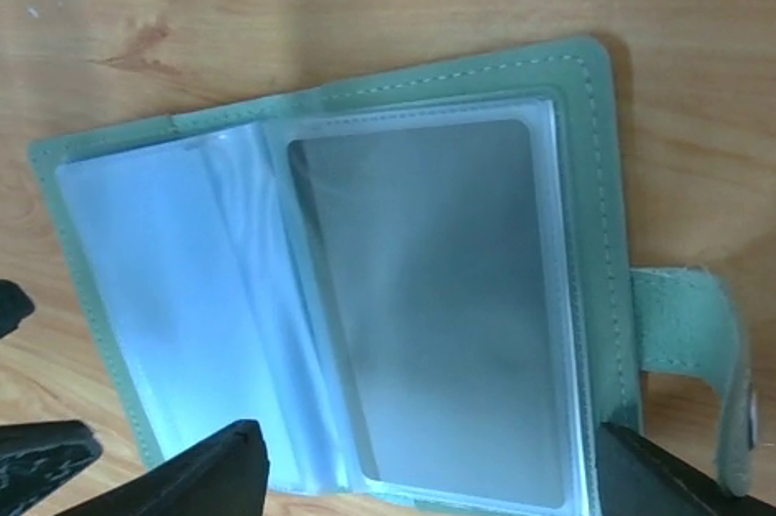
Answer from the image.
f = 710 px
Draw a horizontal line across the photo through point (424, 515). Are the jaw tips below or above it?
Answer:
Above.
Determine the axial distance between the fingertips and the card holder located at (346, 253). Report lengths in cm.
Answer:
About 3.4 cm.
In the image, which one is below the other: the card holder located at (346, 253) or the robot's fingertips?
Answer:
The robot's fingertips.
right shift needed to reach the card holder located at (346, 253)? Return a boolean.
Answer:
False
